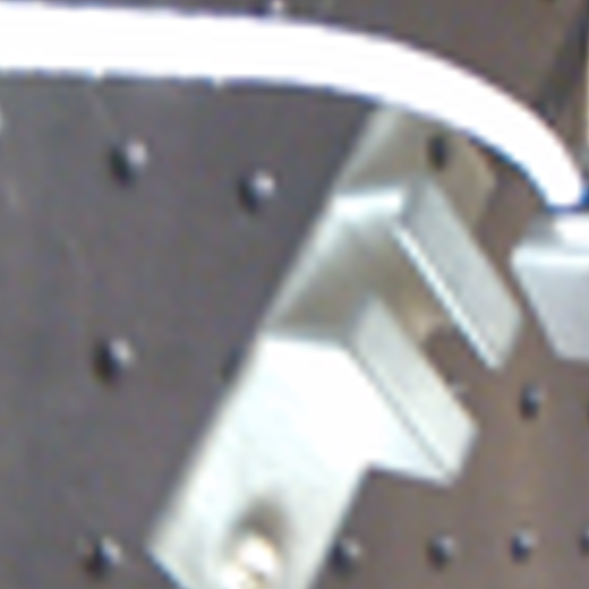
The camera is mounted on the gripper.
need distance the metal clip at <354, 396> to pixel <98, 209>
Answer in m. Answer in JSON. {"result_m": 0.05}
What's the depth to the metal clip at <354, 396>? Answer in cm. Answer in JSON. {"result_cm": 15}
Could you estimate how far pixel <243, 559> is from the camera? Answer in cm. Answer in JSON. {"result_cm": 15}
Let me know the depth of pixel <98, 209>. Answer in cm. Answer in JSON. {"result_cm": 15}
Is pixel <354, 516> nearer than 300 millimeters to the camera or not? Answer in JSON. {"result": true}
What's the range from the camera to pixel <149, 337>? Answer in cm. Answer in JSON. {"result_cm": 15}
